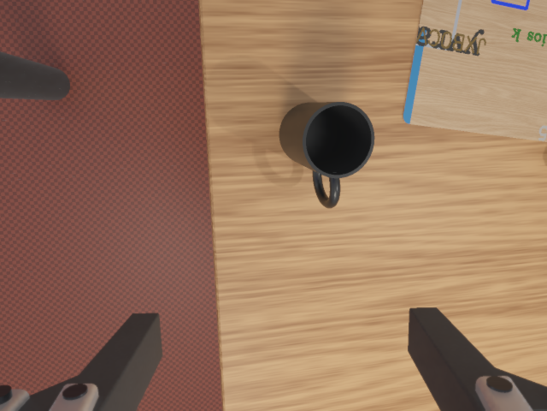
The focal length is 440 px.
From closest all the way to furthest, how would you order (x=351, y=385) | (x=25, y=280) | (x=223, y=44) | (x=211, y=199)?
(x=223, y=44) → (x=211, y=199) → (x=351, y=385) → (x=25, y=280)

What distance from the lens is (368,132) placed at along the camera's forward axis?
1.294 feet

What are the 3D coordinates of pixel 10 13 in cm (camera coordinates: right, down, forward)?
(-71.3, -52.0, 119.2)

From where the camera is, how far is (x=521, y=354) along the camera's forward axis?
0.604 meters

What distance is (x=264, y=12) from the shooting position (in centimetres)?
43.9

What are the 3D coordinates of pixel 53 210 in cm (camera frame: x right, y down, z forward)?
(-66.3, 1.4, 132.5)

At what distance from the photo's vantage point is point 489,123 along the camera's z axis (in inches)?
20.26

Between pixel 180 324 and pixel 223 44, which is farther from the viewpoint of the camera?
pixel 180 324

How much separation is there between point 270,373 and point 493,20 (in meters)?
0.479

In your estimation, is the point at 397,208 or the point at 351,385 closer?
the point at 397,208

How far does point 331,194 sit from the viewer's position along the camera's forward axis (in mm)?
411

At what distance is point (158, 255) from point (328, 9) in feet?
3.674

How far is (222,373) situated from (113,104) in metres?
1.009

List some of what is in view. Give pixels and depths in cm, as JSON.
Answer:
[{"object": "mug", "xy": [327, 142], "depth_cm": 47.8}]

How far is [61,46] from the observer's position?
1234 millimetres

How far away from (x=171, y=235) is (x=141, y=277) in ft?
0.554

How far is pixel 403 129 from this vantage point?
1.629 feet

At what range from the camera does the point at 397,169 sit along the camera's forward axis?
0.506 metres
